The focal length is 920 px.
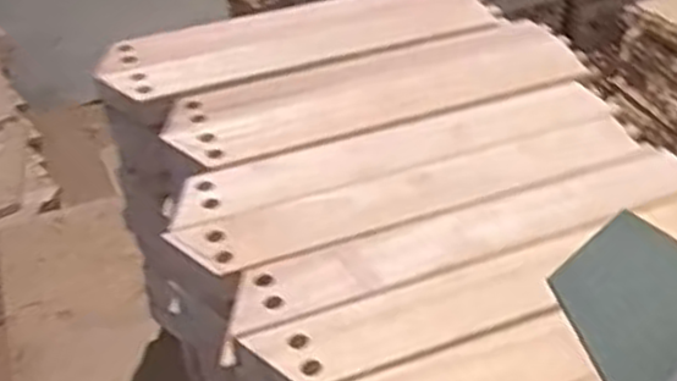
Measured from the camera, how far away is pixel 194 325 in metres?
0.562

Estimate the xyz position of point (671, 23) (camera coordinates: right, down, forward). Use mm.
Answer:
(632, -317, 1684)

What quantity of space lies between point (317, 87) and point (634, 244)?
15.01 inches

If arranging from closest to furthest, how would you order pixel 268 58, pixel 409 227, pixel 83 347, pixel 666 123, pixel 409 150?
pixel 409 227 < pixel 409 150 < pixel 268 58 < pixel 83 347 < pixel 666 123

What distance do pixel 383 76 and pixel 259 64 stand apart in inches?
3.46

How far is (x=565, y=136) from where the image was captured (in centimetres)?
57.5

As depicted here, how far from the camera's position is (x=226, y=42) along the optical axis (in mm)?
671

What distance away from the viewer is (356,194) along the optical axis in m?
0.538

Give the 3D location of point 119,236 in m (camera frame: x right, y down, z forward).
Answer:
(-0.214, 0.045, 0.942)

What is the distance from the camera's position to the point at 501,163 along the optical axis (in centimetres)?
55.8

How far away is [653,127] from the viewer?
181.3 centimetres

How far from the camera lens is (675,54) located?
5.595 ft

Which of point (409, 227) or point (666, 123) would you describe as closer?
point (409, 227)

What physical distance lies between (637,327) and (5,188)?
5.407 feet

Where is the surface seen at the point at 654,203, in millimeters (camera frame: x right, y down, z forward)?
(183, 8, 517)

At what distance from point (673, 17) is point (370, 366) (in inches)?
56.94

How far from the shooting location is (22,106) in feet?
6.915

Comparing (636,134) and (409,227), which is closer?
(409,227)

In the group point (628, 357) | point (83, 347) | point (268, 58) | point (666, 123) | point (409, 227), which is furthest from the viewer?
point (666, 123)

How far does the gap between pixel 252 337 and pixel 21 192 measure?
142.3 centimetres

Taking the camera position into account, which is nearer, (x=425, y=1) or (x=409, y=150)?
(x=409, y=150)

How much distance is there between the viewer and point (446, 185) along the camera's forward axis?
54.2 cm
